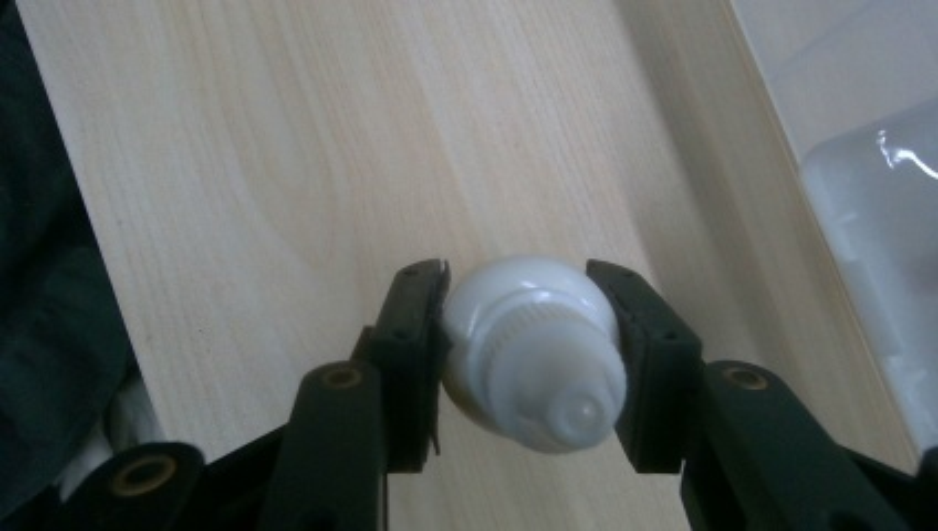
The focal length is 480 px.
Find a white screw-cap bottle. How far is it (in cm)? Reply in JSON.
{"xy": [532, 355], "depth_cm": 7.2}
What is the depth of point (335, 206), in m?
0.147
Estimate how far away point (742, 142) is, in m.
0.152
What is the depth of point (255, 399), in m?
0.144
